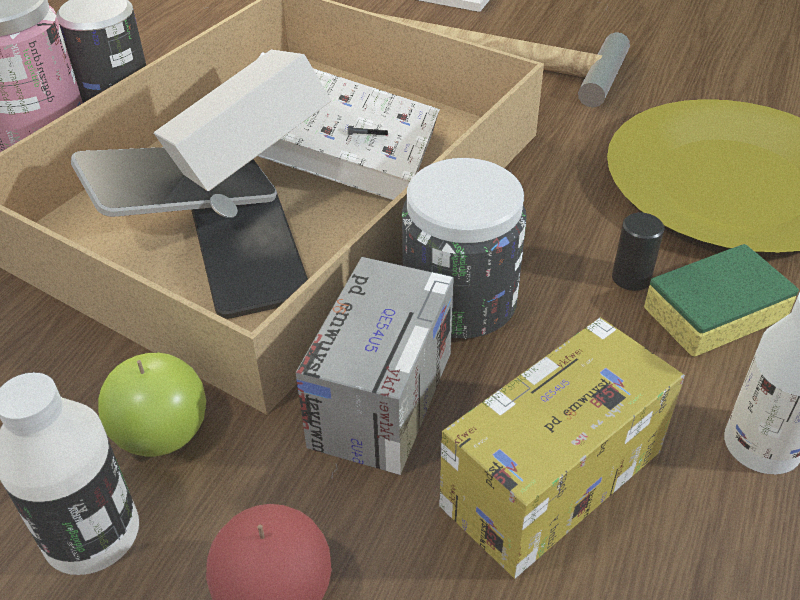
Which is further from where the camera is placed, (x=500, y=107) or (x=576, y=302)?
(x=500, y=107)

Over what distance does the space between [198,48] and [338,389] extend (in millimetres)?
452

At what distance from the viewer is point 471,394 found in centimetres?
60.7

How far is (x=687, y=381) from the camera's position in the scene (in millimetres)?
613

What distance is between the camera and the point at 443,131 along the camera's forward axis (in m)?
0.835

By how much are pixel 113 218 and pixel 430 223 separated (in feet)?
1.030

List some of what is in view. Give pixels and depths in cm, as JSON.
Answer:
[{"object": "bottle", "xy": [63, 477], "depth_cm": 45.3}, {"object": "bolt", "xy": [366, 131], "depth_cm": 75.8}]

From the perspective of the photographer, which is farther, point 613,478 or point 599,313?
point 599,313

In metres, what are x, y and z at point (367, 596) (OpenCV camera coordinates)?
(-0.019, 0.169, 0.501)

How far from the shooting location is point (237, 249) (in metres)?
0.703

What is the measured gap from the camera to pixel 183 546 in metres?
0.525

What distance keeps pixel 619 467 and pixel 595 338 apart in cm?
7.9

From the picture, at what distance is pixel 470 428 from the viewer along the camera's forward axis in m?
0.489

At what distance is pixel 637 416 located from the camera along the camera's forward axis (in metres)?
0.498

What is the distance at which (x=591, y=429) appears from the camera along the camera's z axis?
48.8cm

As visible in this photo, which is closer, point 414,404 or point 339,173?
point 414,404

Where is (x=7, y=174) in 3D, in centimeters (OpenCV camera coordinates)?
(-31.4, -10.0, 70.1)

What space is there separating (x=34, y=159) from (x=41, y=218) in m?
0.055
